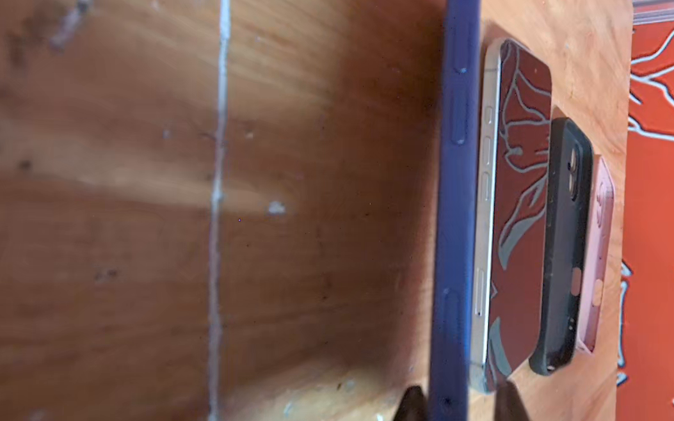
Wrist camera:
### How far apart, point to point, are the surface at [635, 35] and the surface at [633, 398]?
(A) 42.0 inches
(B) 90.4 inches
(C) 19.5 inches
(C)

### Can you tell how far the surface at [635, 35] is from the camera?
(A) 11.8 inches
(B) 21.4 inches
(B)

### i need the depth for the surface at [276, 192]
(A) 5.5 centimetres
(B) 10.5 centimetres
(B)

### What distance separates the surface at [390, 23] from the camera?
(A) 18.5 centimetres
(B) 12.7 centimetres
(B)

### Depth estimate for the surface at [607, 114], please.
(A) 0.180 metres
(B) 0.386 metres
(B)

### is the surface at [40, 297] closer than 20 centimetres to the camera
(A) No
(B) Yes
(B)

